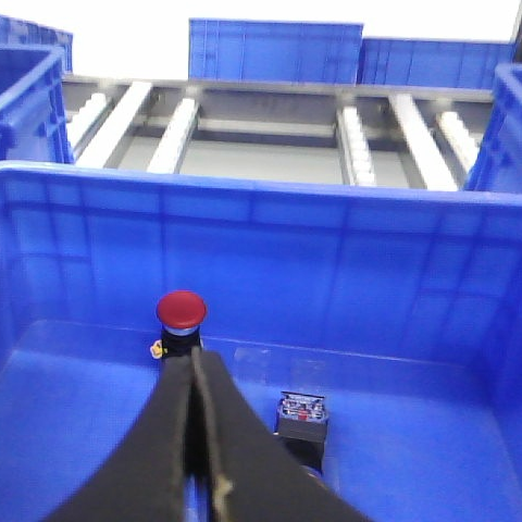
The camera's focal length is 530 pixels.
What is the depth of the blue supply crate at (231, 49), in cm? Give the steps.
True size ≈ 35.6 cm
Edges: (190, 48), (358, 54)
Apparent size = √((358 - 190)² + (54 - 48)²) = 168 px
Depth = focal length × true size / apparent size = 530 × 35.6 / 168 = 112.3 cm
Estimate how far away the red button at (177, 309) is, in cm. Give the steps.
True size ≈ 3.7 cm
Edges: (157, 309), (206, 309)
Apparent size = 206 - 157 = 49 px
Depth = focal length × true size / apparent size = 530 × 3.7 / 49 = 40.0 cm
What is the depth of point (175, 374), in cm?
10.2
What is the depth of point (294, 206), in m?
0.38
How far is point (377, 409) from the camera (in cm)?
41.1
